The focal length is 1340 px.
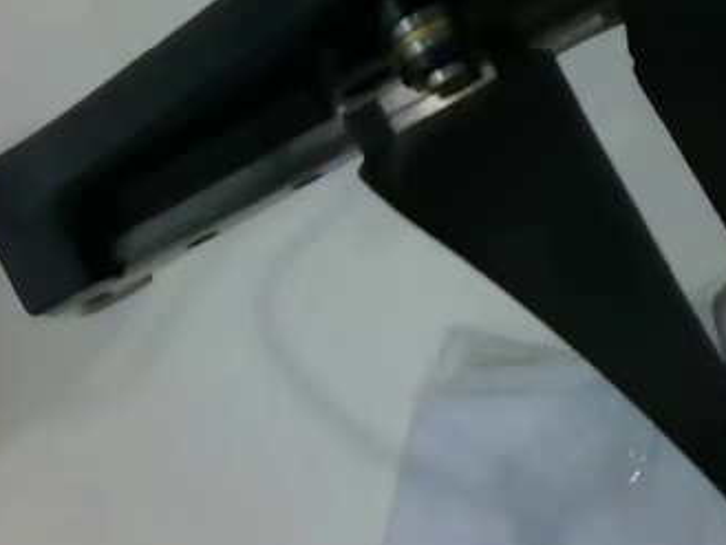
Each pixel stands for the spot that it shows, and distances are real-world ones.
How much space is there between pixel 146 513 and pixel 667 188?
0.157 metres

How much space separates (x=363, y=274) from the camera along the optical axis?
34.9 cm

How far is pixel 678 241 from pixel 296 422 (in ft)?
0.347

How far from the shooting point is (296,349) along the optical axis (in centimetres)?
35.1

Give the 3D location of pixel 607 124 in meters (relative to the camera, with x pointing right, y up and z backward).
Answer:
(0.061, 0.037, -0.329)

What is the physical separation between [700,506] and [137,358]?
0.550 feet

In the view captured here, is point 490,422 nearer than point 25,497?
Yes

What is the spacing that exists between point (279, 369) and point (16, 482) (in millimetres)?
87

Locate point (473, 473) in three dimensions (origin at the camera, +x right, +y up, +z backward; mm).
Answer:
(25, -46, -309)

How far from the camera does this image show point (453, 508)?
308 millimetres

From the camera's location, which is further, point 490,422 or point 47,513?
point 47,513

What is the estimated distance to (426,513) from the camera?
0.311 meters

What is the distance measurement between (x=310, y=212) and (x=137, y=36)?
0.107 metres

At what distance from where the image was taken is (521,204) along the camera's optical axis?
0.134 meters

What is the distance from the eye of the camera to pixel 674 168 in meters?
0.314

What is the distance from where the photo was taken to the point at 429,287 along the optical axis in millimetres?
337

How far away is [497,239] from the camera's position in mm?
135

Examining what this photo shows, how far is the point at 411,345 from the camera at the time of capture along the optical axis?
1.091ft

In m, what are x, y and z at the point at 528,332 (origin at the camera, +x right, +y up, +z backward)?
(0.039, -0.014, -0.317)
